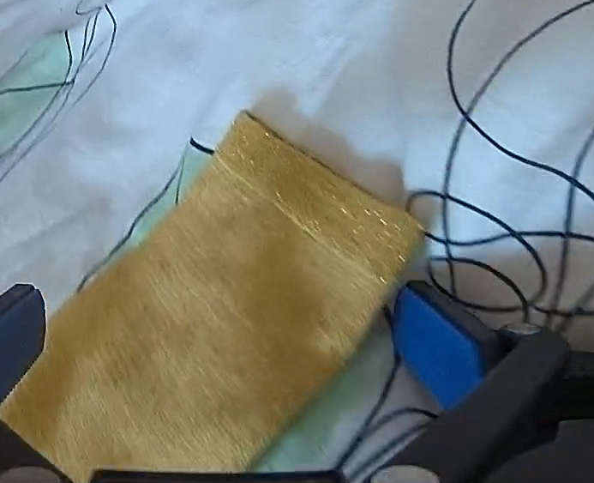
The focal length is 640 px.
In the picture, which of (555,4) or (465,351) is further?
(555,4)

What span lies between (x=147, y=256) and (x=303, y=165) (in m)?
0.056

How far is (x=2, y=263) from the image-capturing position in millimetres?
242

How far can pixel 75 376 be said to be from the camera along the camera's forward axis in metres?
0.176

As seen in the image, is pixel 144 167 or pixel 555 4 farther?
pixel 144 167

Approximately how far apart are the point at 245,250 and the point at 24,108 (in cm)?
21.9

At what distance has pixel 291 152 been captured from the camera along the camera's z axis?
0.179 m

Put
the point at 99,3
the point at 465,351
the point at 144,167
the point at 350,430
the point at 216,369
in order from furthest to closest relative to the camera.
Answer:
1. the point at 99,3
2. the point at 144,167
3. the point at 216,369
4. the point at 350,430
5. the point at 465,351

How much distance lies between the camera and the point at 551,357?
0.088 meters

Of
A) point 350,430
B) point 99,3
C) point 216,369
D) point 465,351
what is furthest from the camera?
point 99,3

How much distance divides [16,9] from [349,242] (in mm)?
391

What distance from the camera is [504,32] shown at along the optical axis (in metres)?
0.149

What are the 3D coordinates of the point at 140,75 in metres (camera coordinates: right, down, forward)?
(-0.067, -0.070, 0.262)

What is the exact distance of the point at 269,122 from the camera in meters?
0.193

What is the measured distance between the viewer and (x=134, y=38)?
0.283 m

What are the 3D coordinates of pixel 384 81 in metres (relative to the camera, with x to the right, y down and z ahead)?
(0.024, -0.043, 0.170)

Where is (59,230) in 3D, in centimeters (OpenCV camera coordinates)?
(-9.0, -0.3, 23.3)

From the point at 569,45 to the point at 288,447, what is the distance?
10.9 cm

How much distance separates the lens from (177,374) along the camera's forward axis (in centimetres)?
15.8

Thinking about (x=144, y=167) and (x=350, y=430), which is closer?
(x=350, y=430)

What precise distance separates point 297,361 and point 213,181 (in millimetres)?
72

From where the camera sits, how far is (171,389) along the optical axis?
0.513 feet

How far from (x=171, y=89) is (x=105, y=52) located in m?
0.078
